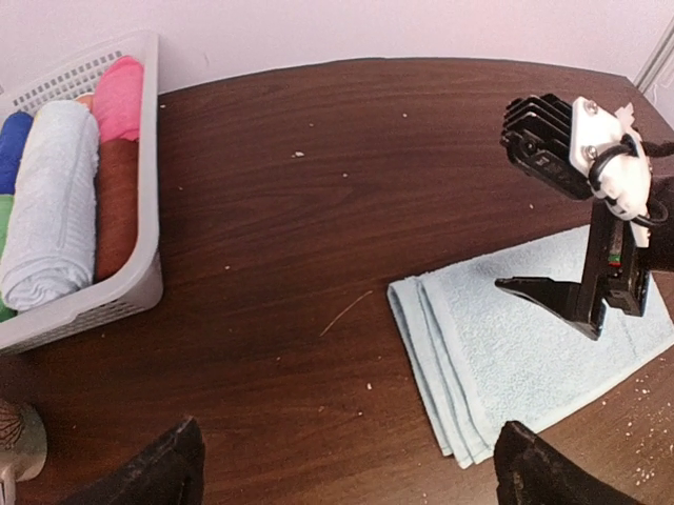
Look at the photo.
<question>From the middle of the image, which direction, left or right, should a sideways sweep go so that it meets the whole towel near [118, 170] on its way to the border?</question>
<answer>left</answer>
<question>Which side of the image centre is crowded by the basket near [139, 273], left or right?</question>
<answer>left</answer>
